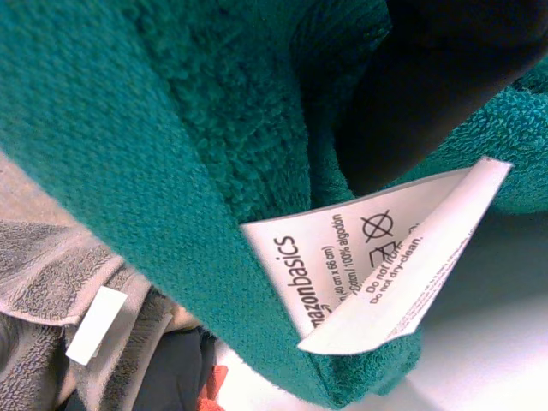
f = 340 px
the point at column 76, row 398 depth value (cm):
23.8
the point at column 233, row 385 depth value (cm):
29.6
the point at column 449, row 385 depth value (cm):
18.7
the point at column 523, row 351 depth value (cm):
18.1
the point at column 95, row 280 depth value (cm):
25.1
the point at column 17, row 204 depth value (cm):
52.2
